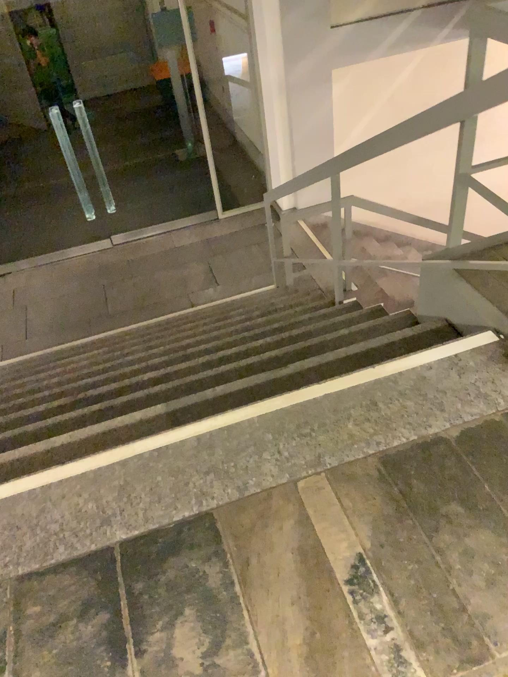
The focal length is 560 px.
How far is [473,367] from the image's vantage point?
1837 mm

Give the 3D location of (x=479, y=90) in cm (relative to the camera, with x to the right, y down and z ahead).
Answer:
(65, -70, 162)

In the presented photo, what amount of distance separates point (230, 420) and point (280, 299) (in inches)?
92.3

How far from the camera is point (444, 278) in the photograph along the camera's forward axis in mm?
2234

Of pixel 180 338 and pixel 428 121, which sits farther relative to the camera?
pixel 180 338

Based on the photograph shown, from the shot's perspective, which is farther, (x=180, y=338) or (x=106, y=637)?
(x=180, y=338)

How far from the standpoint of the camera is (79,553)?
1.49m

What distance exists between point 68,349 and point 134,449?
252 centimetres

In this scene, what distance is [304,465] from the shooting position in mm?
1620

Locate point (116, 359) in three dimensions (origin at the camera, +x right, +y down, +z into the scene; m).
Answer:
(-0.79, 0.16, 3.25)

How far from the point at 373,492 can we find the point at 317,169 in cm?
178

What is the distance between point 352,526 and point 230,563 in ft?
1.07

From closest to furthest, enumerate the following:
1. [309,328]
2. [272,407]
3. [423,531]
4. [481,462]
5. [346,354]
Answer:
[423,531] < [481,462] < [272,407] < [346,354] < [309,328]

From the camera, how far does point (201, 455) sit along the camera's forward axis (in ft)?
5.60

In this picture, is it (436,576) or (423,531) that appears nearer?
(436,576)

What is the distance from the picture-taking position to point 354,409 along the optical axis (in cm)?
176

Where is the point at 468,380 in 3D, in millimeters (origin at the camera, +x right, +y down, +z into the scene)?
(686, 158, 1789)

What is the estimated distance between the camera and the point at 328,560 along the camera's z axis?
1.39 metres

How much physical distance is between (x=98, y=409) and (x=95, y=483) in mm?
649

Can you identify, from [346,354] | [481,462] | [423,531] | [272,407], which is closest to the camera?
[423,531]

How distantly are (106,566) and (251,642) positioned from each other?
43 centimetres

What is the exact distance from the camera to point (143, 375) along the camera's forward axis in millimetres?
2666

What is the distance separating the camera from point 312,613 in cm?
131
